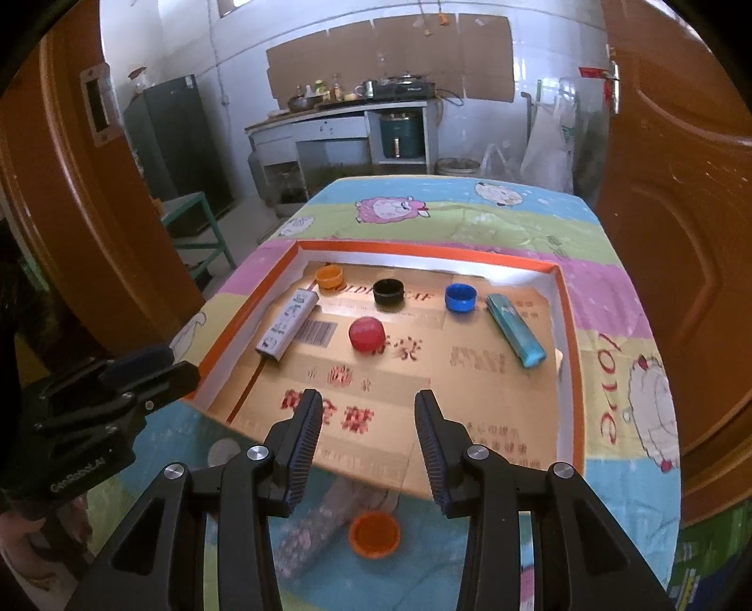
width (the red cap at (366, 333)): 29 mm
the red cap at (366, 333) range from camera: 236 mm
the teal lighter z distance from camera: 216 mm
